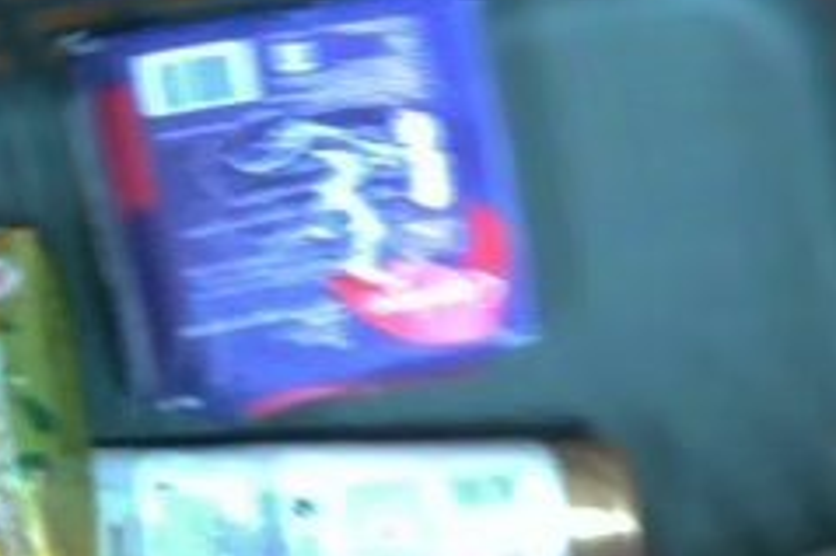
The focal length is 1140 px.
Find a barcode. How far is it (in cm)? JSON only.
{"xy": [190, 78], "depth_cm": 34.6}
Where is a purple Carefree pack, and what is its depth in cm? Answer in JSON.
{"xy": [313, 243], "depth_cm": 34.7}
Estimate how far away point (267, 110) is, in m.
0.348
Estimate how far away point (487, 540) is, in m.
0.372
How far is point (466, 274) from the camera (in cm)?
35.7
